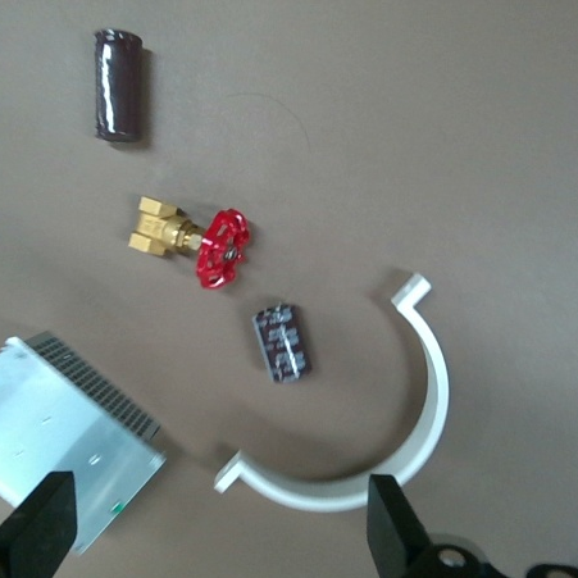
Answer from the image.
If sunlight bounced off a mirror at the dark electrolytic capacitor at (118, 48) and landed on the red handle, which way in the frame would the reflected light travel, right or left? -> right
If a pointer moved straight across the picture from left to right, would it pass the red handle before the dark electrolytic capacitor? -> no
Treating the picture as a map oriented with south at the top, which is further south: the dark electrolytic capacitor or the red handle? -> the dark electrolytic capacitor
